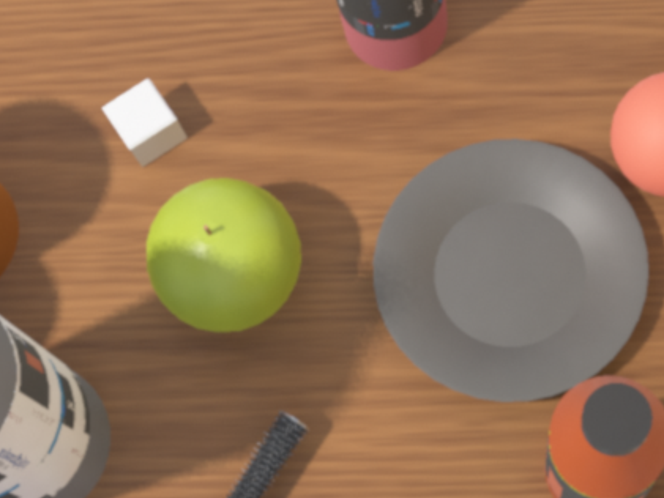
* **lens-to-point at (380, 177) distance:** 82.0 cm
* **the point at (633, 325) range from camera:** 76.1 cm
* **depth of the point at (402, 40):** 80.2 cm
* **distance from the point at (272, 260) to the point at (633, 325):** 19.3 cm
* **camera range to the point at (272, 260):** 74.7 cm
